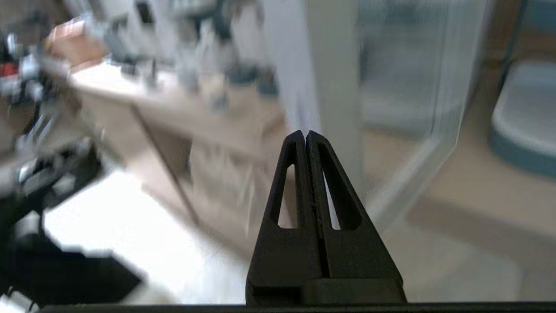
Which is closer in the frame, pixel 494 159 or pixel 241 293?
pixel 494 159

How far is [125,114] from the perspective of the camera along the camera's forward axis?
1.359 m

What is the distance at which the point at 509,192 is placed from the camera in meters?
0.482

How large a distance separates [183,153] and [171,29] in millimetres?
604

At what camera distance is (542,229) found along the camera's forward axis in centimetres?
42.2

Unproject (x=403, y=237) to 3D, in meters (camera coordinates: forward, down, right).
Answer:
(0.768, 0.215, 0.332)

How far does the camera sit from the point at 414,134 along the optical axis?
620 mm

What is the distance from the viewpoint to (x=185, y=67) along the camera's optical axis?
4.094 feet

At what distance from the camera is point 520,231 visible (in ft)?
1.441

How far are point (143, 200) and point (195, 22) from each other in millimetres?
1356

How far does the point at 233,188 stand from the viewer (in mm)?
1258

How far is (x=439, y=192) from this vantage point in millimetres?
515

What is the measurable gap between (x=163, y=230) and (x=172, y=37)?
115.8 cm

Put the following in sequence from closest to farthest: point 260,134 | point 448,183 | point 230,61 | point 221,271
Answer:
1. point 448,183
2. point 260,134
3. point 230,61
4. point 221,271

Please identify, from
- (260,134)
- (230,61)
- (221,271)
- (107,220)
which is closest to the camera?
(260,134)

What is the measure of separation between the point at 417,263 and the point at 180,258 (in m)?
1.306

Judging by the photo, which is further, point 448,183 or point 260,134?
point 260,134

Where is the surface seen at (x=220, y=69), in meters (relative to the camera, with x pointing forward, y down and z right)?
(1.175, -0.351, -0.230)

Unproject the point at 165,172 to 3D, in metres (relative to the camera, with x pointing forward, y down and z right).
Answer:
(1.504, 0.081, -0.577)

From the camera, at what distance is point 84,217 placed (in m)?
2.125

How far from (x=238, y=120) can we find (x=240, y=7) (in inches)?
17.43

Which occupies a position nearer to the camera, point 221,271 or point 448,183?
point 448,183

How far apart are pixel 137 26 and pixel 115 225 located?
1.313 m
